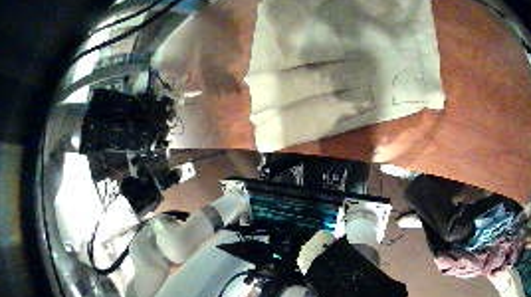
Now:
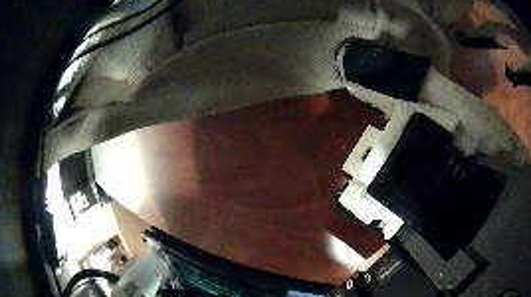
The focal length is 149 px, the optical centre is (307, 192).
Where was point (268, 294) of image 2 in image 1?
[328, 204]
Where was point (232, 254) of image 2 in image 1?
[330, 151]
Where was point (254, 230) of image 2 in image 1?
[345, 136]
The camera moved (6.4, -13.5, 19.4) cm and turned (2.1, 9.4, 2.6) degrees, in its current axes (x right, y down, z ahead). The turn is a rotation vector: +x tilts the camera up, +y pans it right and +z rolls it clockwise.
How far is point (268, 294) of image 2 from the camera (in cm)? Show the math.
In image 1: (328, 204)
Lens distortion: too large to triangulate
Depth by eye ≈ 23.3 cm
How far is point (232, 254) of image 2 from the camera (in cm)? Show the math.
In image 1: (330, 151)
Lens distortion: too large to triangulate
Depth by eye ≈ 12.4 cm
